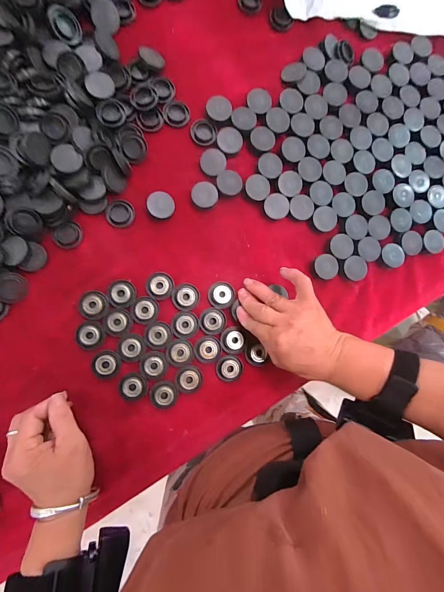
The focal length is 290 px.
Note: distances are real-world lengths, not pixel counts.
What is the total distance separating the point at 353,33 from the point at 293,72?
11.8 cm

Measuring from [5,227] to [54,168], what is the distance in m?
0.084

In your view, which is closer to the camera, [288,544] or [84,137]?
[288,544]

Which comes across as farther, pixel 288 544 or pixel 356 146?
pixel 356 146

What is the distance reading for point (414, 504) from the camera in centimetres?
17.0

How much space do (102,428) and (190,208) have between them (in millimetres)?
277

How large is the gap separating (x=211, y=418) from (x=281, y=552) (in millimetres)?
195

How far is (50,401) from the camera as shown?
296 millimetres

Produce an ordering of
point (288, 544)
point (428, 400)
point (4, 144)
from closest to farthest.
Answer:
point (288, 544), point (428, 400), point (4, 144)

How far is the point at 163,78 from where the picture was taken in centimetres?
36.8

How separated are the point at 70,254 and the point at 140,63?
0.823 ft

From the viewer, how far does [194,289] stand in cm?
36.0

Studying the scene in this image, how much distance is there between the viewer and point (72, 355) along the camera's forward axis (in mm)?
336

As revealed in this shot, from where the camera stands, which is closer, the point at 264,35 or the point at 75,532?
the point at 75,532

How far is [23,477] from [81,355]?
0.397ft

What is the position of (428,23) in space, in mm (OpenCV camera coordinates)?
(297, -391, 421)

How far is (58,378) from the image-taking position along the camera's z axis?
33.2cm

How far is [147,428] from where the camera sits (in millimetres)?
342

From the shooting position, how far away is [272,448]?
0.988 ft

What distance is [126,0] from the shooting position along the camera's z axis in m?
0.369

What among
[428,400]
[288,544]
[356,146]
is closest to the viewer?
[288,544]

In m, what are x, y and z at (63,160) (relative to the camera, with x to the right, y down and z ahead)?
(-0.176, -0.152, 0.327)

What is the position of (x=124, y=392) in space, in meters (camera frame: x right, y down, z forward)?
(-0.113, 0.111, 0.337)
